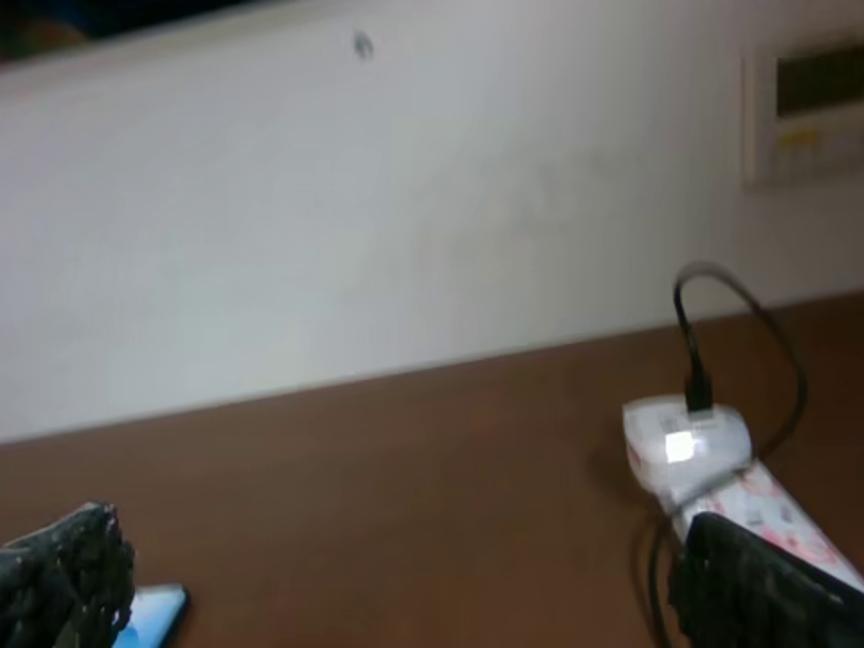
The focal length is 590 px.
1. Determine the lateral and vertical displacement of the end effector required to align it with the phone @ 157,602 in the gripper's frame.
16.7 centimetres left, 25.9 centimetres down
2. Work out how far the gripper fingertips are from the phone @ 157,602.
About 36.8 centimetres
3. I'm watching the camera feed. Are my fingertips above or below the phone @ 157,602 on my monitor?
Above
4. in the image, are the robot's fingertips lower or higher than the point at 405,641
Higher
